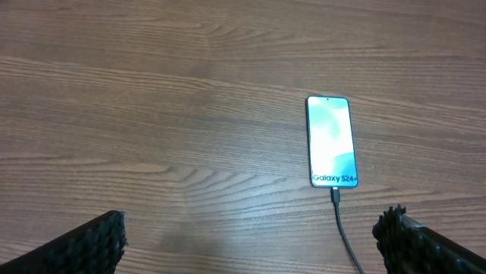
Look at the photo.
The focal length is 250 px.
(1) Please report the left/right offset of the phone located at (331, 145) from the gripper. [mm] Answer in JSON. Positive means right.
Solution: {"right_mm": 144}
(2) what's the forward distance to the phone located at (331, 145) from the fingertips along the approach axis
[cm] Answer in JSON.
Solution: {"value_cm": 28.8}
